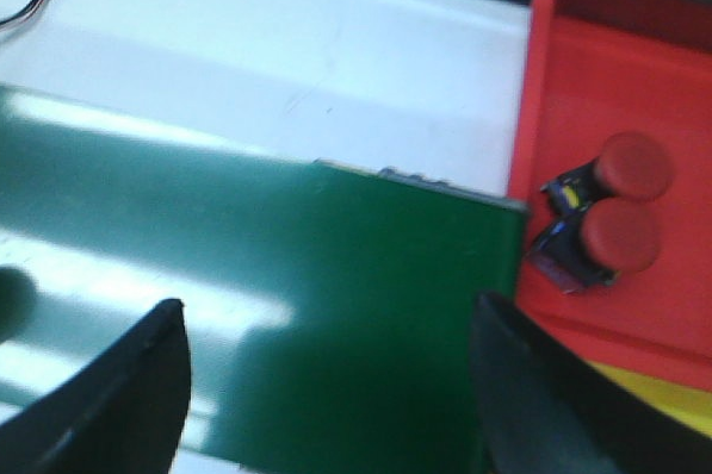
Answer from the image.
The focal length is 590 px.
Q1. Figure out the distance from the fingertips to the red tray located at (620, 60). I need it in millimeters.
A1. 365 millimeters, roughly.

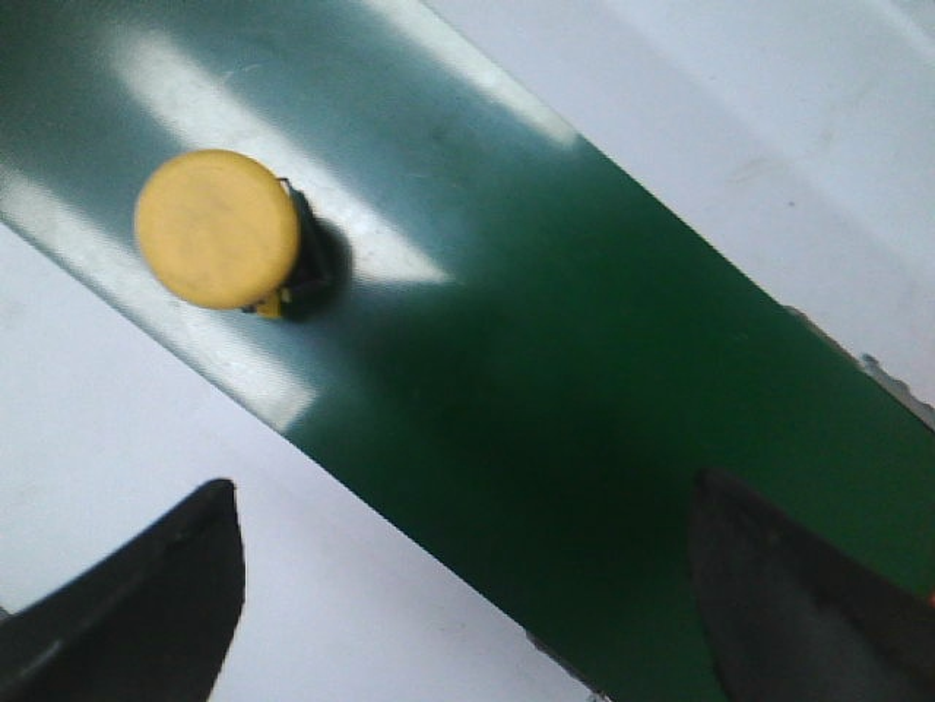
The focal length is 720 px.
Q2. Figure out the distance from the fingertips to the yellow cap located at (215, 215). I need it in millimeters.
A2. 101 millimeters, roughly.

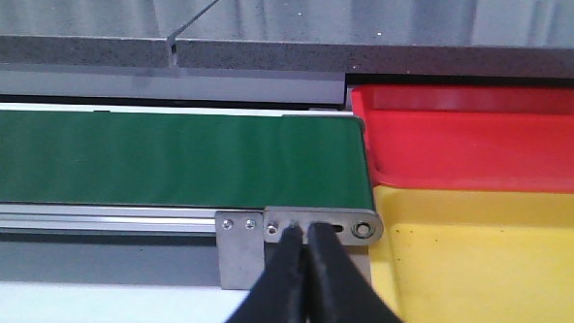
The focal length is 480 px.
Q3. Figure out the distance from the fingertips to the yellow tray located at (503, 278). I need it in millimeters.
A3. 294 millimeters, roughly.

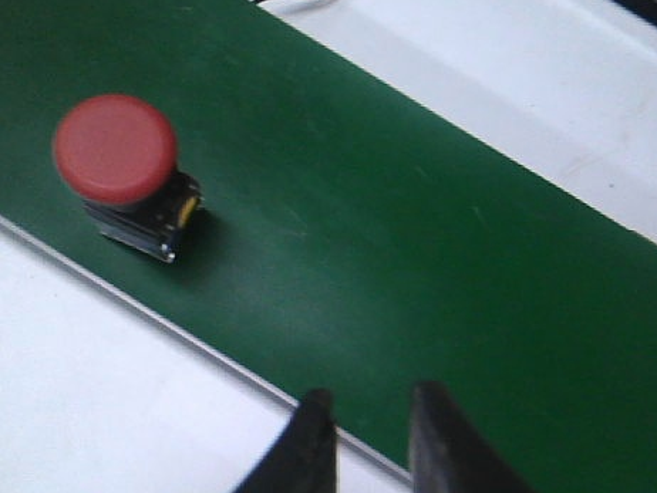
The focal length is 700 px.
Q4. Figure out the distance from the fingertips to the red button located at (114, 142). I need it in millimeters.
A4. 150 millimeters, roughly.

